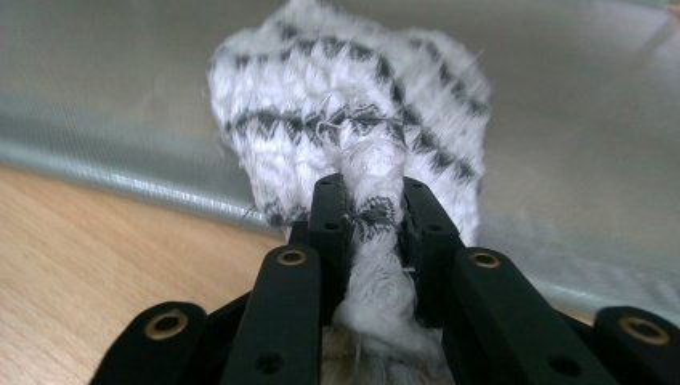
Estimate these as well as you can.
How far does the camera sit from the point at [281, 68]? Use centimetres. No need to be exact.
12

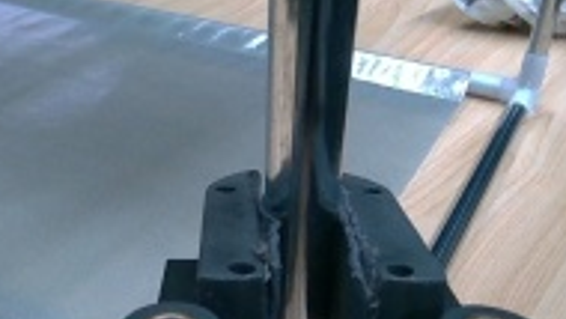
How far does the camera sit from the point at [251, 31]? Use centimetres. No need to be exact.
41

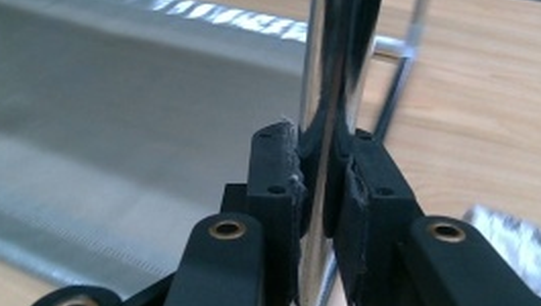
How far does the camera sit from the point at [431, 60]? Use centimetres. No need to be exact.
35

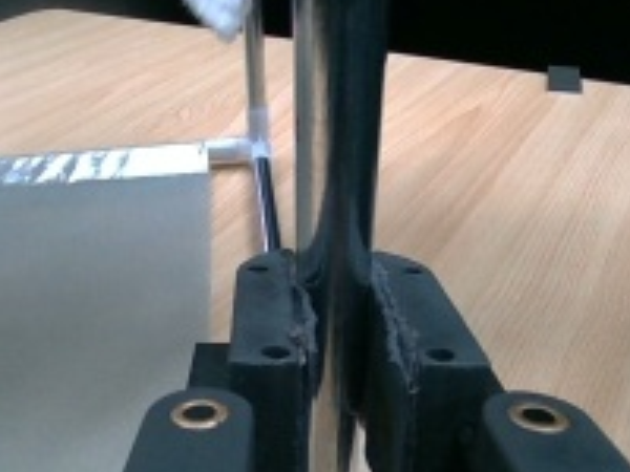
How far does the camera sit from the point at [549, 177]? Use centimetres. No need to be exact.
35

